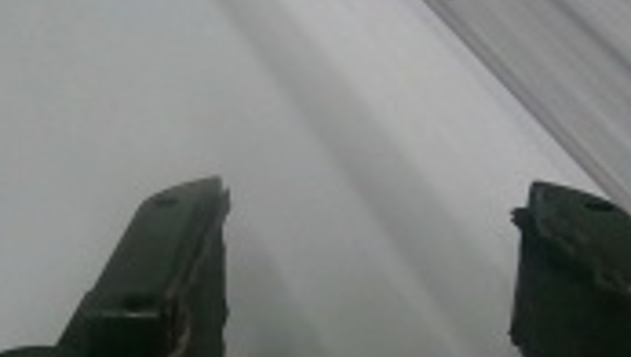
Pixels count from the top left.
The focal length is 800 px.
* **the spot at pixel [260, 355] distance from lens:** 11.7 centimetres
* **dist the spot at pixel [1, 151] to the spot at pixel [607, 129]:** 11.0 centimetres
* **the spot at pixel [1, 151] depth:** 13.8 centimetres
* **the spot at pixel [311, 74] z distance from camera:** 15.3 centimetres
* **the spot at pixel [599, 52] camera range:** 16.2 centimetres
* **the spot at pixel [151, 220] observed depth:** 8.8 centimetres
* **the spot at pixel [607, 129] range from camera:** 14.9 centimetres
